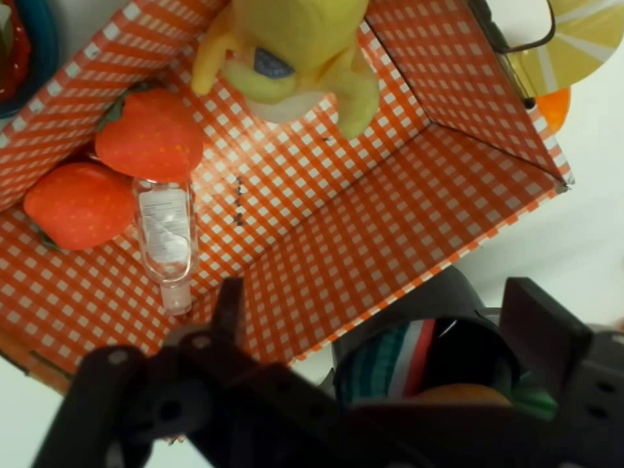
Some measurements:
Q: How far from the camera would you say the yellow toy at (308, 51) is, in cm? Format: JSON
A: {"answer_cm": 17.3}
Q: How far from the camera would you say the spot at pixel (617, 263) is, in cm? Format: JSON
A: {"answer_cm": 38.4}
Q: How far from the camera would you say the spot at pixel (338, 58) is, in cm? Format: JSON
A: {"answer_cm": 18.5}
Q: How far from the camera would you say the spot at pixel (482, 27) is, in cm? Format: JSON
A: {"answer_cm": 18.7}
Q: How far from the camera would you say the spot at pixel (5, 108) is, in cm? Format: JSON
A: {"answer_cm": 24.9}
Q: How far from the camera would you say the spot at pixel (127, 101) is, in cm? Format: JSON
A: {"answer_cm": 23.5}
